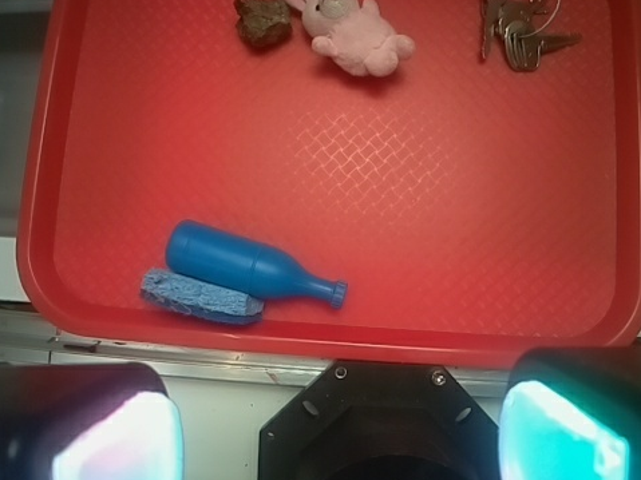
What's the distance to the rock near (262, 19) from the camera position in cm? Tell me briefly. Roughly 27.5 cm from the viewpoint.
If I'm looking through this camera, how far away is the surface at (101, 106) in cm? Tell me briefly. That's 30.0 cm.
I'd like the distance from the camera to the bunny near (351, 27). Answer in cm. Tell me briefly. Maybe 26.8 cm.
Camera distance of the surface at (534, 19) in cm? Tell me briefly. Somewhere near 29.6 cm.
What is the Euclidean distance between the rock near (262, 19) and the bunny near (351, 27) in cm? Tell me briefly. 5.7 cm
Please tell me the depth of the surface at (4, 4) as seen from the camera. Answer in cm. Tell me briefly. Looks like 31.0 cm.
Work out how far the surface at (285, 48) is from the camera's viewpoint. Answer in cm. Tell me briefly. Close to 29.9 cm.
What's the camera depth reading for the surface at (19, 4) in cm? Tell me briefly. 30.9 cm.
